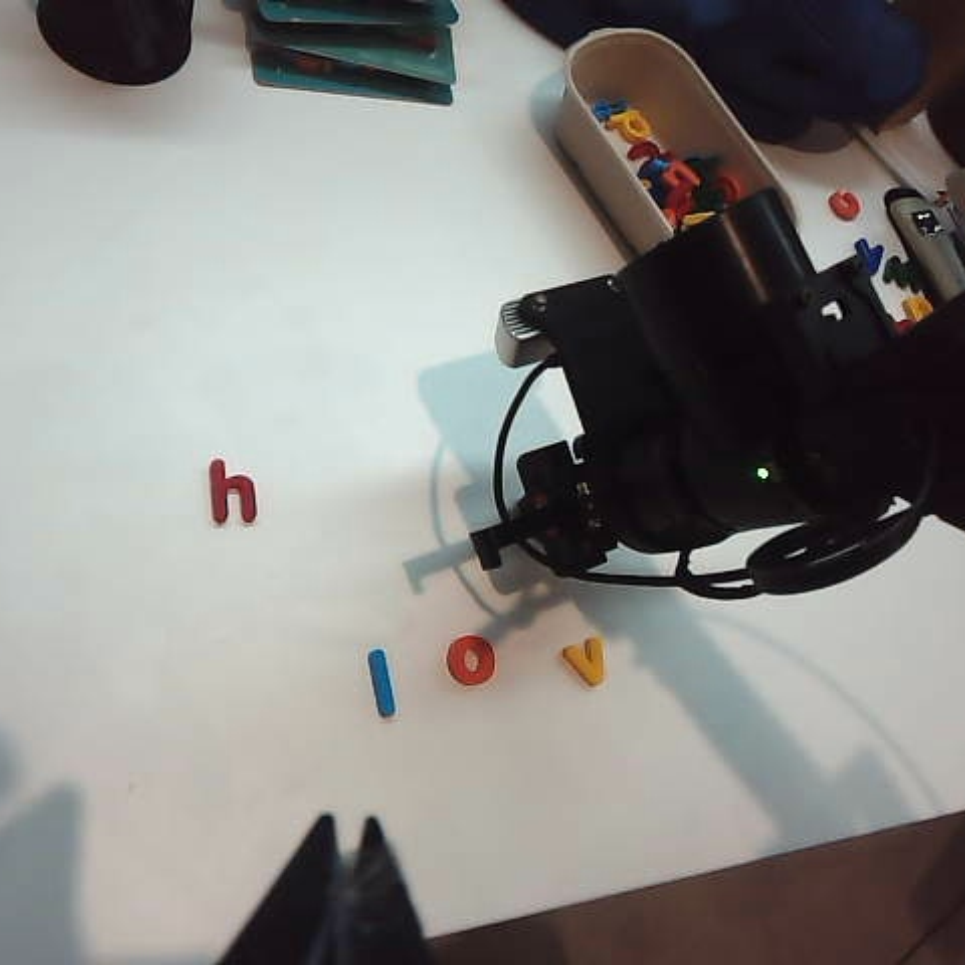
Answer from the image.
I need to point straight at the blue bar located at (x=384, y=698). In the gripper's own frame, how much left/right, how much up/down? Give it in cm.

Go 1.7 cm left and 22.1 cm down.

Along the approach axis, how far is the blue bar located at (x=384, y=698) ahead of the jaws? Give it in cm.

Roughly 26.7 cm ahead of the tips.

